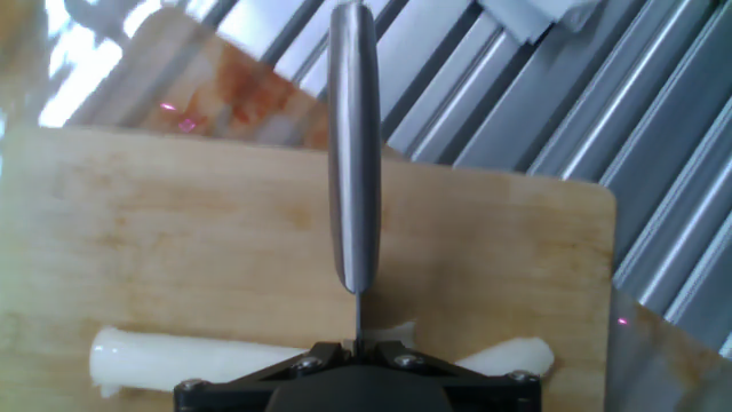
The spot at pixel (494, 101) lies at roughly 31.2 centimeters from the camera.
From where the picture was taken, the spot at pixel (601, 315) is about 28.7 centimeters away.
Relative to the camera, the spot at pixel (663, 38) sits at a depth of 32.2 centimeters.
The vector from the spot at pixel (601, 315) to the spot at pixel (622, 174) has a length of 8.7 centimeters.
From the spot at pixel (211, 52) to the spot at pixel (667, 119) it is 27.8 centimeters.
For the spot at pixel (667, 119) versus the spot at pixel (22, 131), closer to the camera is the spot at pixel (22, 131).
